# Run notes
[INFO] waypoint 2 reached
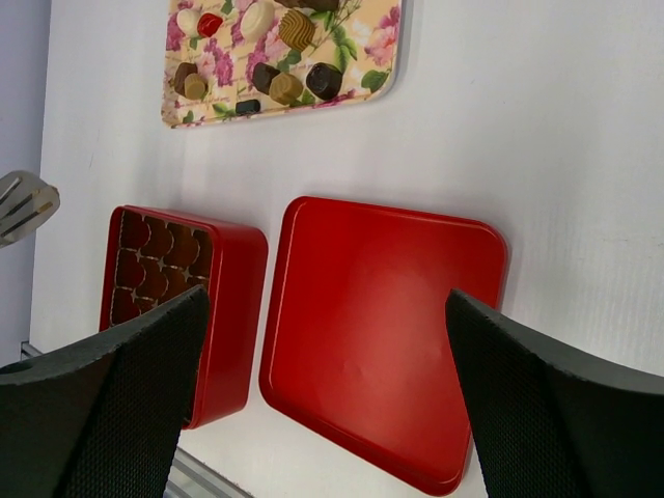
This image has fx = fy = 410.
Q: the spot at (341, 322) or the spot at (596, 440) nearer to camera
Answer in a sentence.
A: Of the spot at (341, 322) and the spot at (596, 440), the camera is closer to the spot at (596, 440).
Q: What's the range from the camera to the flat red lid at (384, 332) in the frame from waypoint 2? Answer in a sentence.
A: The flat red lid at (384, 332) in the frame from waypoint 2 sits 303 millimeters from the camera.
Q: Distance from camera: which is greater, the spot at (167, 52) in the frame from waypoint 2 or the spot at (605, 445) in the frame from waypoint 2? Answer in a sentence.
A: Between the spot at (167, 52) in the frame from waypoint 2 and the spot at (605, 445) in the frame from waypoint 2, the greater distance from the camera belongs to the spot at (167, 52) in the frame from waypoint 2.
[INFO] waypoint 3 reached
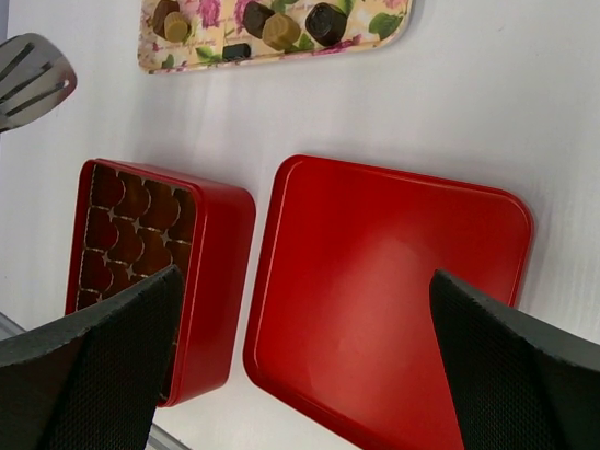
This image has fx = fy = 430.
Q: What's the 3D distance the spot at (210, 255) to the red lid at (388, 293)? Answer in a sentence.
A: The estimated distance from the red lid at (388, 293) to the spot at (210, 255) is 135 millimeters.
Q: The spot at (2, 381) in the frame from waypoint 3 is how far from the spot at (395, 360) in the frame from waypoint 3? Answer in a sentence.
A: From the spot at (395, 360) in the frame from waypoint 3 to the spot at (2, 381) in the frame from waypoint 3 it is 252 millimeters.
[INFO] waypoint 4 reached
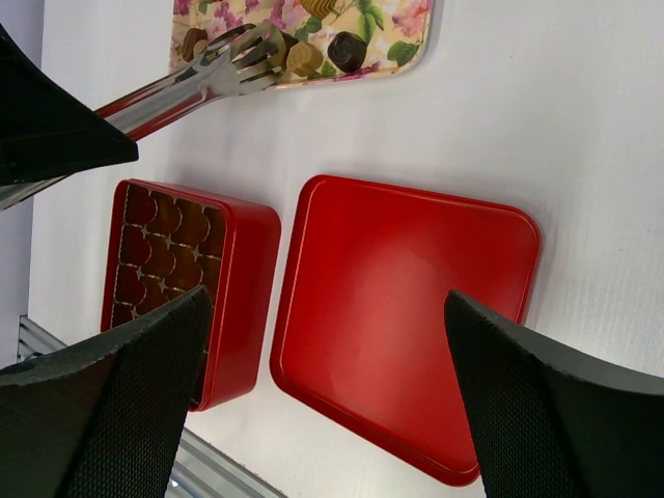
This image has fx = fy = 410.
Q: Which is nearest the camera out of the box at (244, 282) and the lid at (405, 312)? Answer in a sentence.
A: Of the box at (244, 282) and the lid at (405, 312), the camera is closer to the lid.
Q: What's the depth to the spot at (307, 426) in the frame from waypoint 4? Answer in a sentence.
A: The spot at (307, 426) in the frame from waypoint 4 appears at a camera distance of 346 millimeters.
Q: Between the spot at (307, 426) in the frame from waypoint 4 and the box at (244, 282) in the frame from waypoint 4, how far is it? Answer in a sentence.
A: The vector from the box at (244, 282) in the frame from waypoint 4 to the spot at (307, 426) in the frame from waypoint 4 has a length of 135 millimeters.
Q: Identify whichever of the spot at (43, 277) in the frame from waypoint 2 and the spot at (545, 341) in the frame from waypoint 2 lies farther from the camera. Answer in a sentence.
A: Comparing how far the spot at (43, 277) in the frame from waypoint 2 and the spot at (545, 341) in the frame from waypoint 2 are from the camera, the farther is the spot at (43, 277) in the frame from waypoint 2.
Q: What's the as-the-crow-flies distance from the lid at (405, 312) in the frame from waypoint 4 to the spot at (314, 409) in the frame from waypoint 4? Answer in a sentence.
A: The direct distance between the lid at (405, 312) in the frame from waypoint 4 and the spot at (314, 409) in the frame from waypoint 4 works out to 113 millimeters.
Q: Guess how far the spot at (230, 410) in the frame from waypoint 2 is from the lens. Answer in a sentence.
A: Judging by eye, the spot at (230, 410) in the frame from waypoint 2 is 377 millimeters from the camera.
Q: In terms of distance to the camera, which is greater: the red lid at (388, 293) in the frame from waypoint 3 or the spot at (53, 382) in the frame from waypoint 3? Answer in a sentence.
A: Looking at the red lid at (388, 293) in the frame from waypoint 3 and the spot at (53, 382) in the frame from waypoint 3, the one further back is the red lid at (388, 293) in the frame from waypoint 3.
